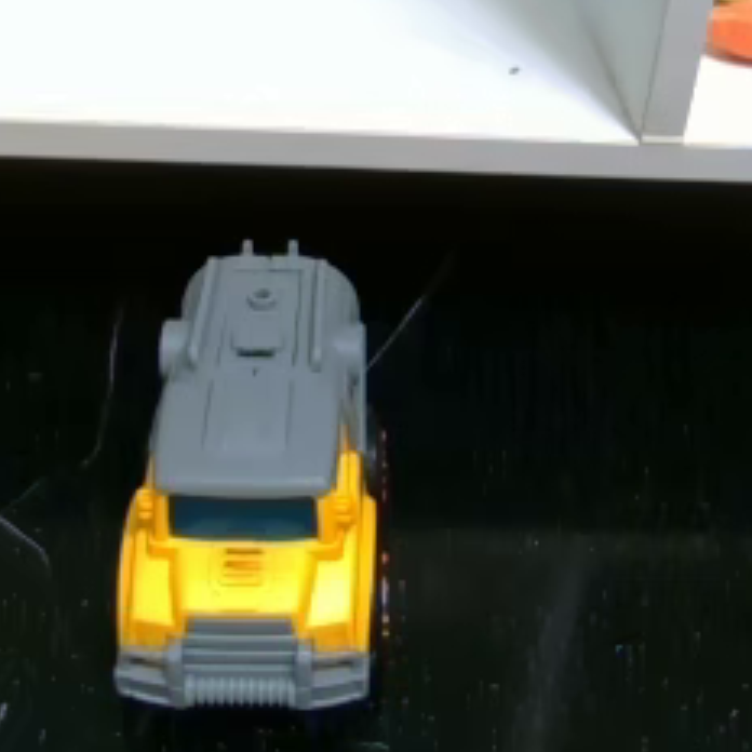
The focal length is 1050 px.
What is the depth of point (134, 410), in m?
0.334
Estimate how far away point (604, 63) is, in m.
0.341
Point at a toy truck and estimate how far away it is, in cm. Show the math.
Location: (254, 513)
Opposite edges: (244, 704), (259, 256)
Span in pixels = sqrt((259 - 244)^2 + (704 - 256)^2) = 448 px
Physical span: about 10.5 cm
Depth = focal length * physical span / span in pixels = 1050 * 10.5 / 448 = 24.6 cm
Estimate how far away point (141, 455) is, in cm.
31.8
